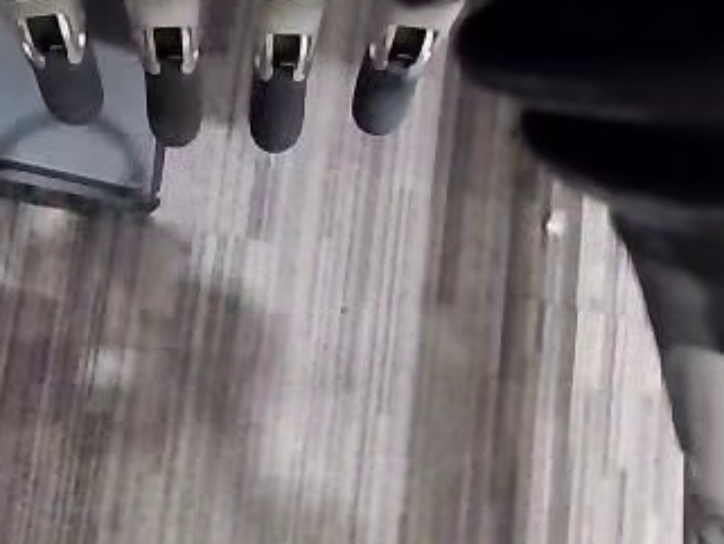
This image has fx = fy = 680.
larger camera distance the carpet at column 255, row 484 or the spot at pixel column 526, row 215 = the spot at pixel column 526, row 215
